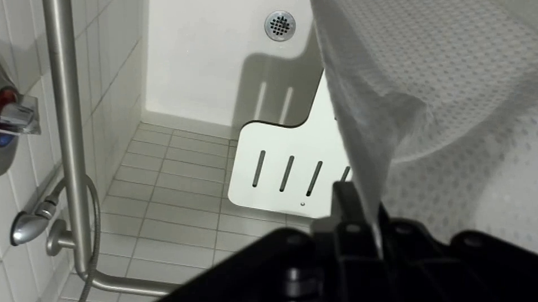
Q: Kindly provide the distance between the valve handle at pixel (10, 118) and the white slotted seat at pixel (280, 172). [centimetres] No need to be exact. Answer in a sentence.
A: A string stretched from the valve handle at pixel (10, 118) to the white slotted seat at pixel (280, 172) would measure 83 centimetres.
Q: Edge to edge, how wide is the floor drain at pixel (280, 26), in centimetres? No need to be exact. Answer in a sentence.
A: Measured across, the floor drain at pixel (280, 26) comes to 12 centimetres.
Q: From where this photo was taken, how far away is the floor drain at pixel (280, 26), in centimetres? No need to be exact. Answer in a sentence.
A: From where the picture was taken, the floor drain at pixel (280, 26) is about 153 centimetres away.
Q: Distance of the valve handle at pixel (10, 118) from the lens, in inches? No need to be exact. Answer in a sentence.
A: From the lens, the valve handle at pixel (10, 118) is about 23 inches away.
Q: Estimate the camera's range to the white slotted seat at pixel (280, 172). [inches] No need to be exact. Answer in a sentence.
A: The distance from the camera to the white slotted seat at pixel (280, 172) is 52 inches.
